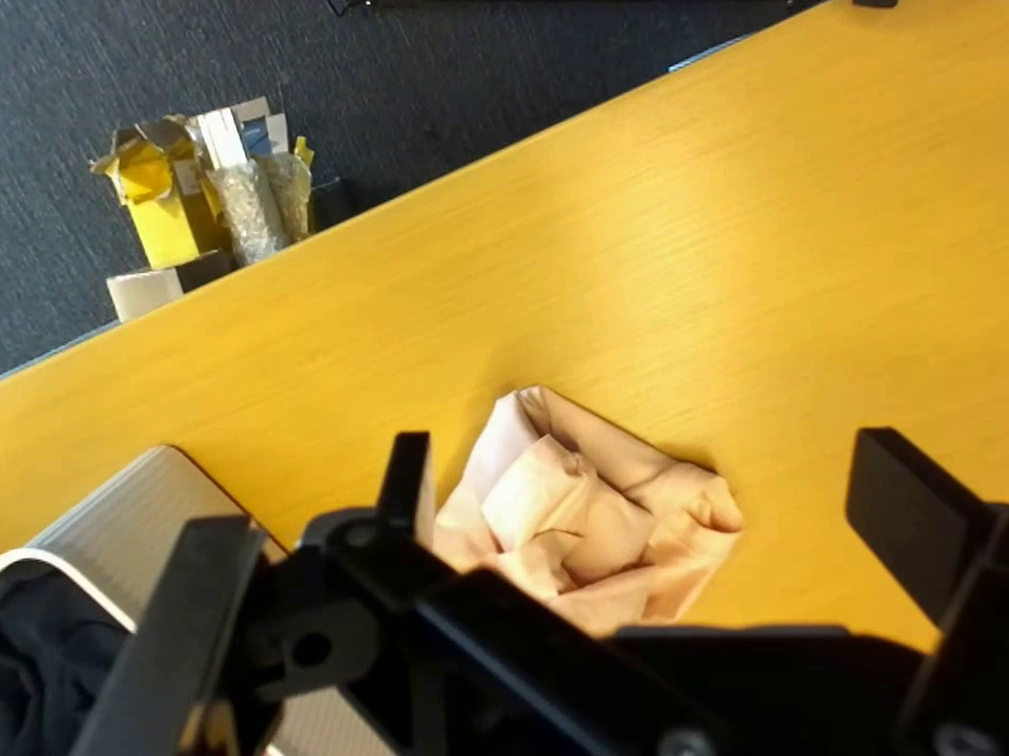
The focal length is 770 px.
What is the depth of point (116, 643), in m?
0.52
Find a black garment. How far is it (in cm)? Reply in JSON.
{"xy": [24, 652], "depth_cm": 52.1}
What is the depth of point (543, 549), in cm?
45.8
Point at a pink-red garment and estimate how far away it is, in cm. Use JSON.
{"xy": [598, 521], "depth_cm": 48.1}
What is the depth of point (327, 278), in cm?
49.9
